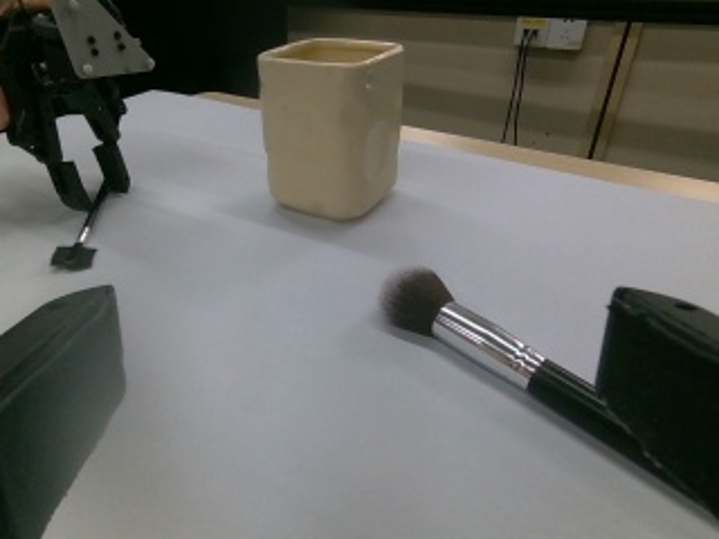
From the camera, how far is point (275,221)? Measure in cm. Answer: 35.5
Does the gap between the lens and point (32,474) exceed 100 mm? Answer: No
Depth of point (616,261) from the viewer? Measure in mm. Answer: 315
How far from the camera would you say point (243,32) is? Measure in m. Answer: 1.245
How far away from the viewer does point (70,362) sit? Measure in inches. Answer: 2.6
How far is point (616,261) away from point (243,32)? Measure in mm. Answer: 1206
